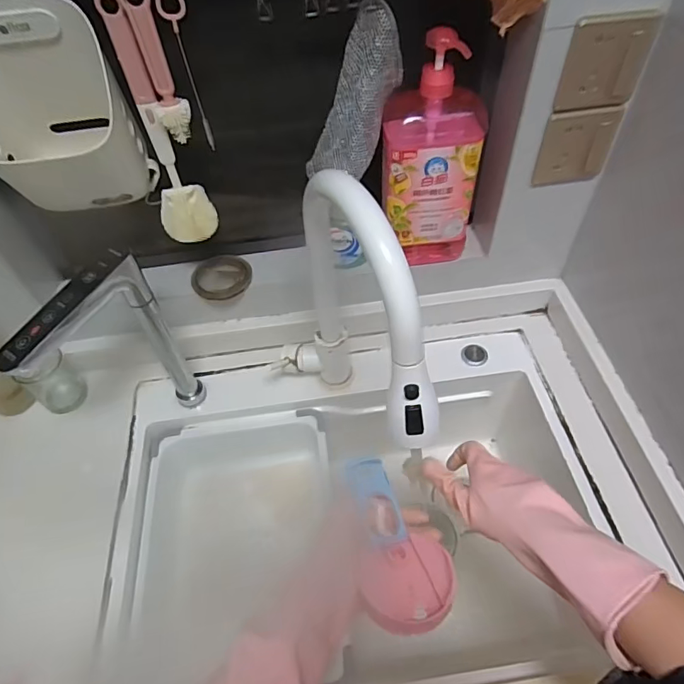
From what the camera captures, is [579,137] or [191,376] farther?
[191,376]

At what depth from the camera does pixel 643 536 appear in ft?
1.908

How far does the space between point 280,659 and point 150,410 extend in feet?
1.486

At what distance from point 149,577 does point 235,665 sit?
319mm

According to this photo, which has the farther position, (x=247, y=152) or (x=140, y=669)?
(x=247, y=152)

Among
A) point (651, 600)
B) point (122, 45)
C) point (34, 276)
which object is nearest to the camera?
point (651, 600)

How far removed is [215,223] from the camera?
621 mm

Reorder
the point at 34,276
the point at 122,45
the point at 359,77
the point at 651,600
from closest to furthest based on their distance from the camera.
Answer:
the point at 651,600 → the point at 122,45 → the point at 359,77 → the point at 34,276

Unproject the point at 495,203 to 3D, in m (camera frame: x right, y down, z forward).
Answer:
(0.200, -0.181, 0.635)

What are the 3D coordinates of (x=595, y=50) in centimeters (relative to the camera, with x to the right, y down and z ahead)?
(25.3, -29.1, 48.9)

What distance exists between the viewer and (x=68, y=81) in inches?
21.99

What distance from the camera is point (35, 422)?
70.4cm

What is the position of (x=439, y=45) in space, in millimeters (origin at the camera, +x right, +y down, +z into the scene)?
(100, -302, 502)

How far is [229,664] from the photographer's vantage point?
34.2 centimetres

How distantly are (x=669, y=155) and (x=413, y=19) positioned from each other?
38.1 cm

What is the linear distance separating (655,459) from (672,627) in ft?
0.903

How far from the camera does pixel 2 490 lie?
2.081ft

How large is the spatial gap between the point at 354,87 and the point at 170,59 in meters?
0.189

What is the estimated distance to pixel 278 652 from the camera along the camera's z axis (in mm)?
360

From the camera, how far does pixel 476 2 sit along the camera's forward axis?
1.705ft

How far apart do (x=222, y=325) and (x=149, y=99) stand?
32.8cm

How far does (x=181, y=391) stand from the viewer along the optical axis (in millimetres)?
679
